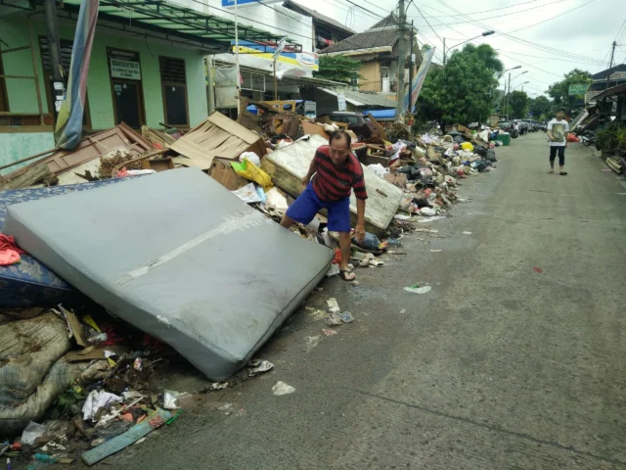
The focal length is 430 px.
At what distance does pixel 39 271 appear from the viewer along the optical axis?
2754mm

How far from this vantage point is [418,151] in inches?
450

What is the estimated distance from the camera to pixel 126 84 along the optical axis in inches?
463

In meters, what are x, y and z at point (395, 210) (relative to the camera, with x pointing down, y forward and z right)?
(-0.37, 6.32, 1.22)

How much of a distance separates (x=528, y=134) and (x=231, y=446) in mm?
49415

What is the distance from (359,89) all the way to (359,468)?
29.6m

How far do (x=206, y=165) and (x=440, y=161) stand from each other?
7.77 metres

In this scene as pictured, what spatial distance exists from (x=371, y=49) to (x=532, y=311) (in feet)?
101

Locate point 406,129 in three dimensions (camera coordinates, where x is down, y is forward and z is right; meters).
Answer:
(-3.37, 13.76, 3.00)

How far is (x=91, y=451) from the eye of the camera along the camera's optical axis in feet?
6.91

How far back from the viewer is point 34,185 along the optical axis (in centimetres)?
567

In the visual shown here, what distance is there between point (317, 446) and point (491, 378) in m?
1.20

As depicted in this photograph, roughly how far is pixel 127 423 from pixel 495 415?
1986 millimetres

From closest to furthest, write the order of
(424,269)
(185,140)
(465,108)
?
1. (424,269)
2. (185,140)
3. (465,108)

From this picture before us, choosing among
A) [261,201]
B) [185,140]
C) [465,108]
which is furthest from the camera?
[465,108]

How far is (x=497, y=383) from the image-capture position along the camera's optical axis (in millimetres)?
2582

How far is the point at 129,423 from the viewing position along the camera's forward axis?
2.33 meters

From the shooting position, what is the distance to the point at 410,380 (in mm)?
2637

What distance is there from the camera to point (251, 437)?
2.20m

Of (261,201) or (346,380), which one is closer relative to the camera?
(346,380)

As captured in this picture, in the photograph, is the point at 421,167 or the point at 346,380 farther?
the point at 421,167

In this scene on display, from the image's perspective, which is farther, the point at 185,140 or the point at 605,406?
the point at 185,140

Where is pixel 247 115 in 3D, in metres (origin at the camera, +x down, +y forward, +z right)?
(-2.85, 10.22, -1.55)
